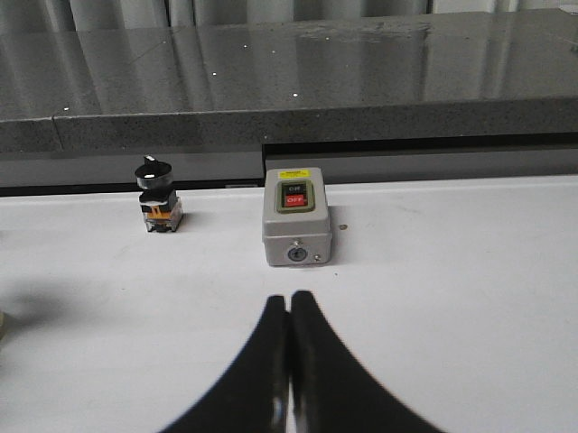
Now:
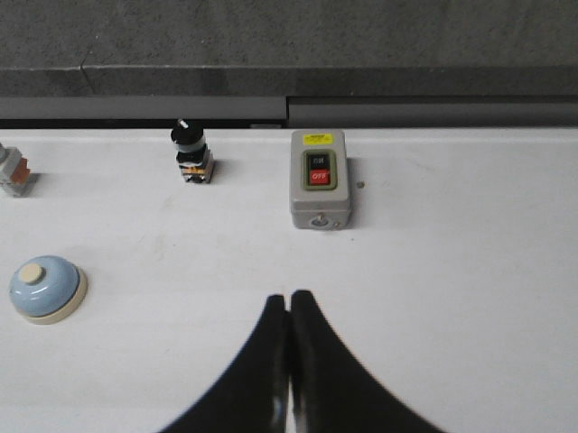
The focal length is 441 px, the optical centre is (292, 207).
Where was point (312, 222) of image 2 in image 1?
[289, 254]
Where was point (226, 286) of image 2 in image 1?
[180, 326]
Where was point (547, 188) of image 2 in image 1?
[549, 221]
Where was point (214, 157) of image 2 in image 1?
[183, 210]
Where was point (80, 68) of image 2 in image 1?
[52, 118]
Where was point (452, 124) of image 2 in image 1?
[436, 177]
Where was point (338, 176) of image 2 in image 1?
[315, 200]
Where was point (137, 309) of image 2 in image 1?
[62, 356]
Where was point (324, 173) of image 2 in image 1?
[300, 197]
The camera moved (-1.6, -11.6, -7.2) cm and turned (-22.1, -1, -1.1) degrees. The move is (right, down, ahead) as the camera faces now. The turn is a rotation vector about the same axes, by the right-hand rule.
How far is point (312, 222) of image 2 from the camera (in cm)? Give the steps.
In image 1: (289, 254)
Lens distortion: small
Without the rotation = (289, 254) rotated by (22.1, 1, 1.1) degrees = (298, 80)
Parallax in y = 80 - 222 = -142 px
Pixels from centre = 80 - 207 = -127 px
Depth = (focal length * move down - pixels from centre * move ahead) / parallax = (441 * (-11.6) - (-127) * (-7.2)) / (-142) = (-5115.6 - 914.4) / (-142) = -6030 / (-142) = 42.5 cm
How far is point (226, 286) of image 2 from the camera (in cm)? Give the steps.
In image 1: (180, 326)
Lens distortion: small
Without the rotation = (180, 326) rotated by (22.1, 1, 1.1) degrees = (191, 151)
Parallax in y = 151 - 286 = -135 px
Pixels from centre = 151 - 207 = -56 px
Depth = (focal length * move down - pixels from centre * move ahead) / parallax = (441 * (-11.6) - (-56) * (-7.2)) / (-135) = (-5115.6 - 403.2) / (-135) = -5518.8 / (-135) = 40.9 cm
